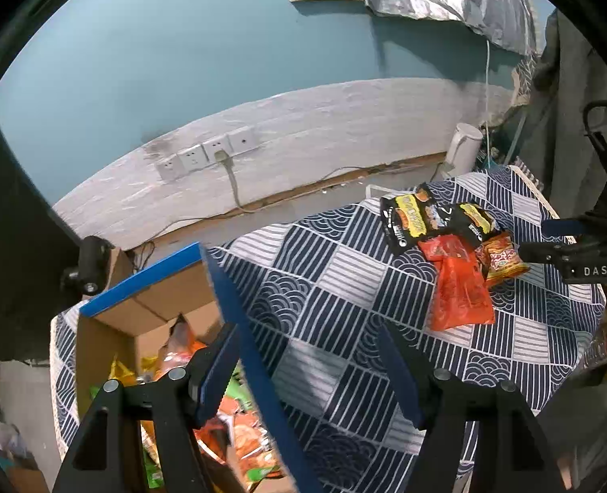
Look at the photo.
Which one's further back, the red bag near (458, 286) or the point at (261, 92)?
the point at (261, 92)
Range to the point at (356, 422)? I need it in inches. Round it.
8 in
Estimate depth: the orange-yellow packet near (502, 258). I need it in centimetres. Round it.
26 cm
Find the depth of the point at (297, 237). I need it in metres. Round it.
0.35 m
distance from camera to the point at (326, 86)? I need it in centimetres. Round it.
64 cm
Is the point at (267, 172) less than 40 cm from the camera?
no
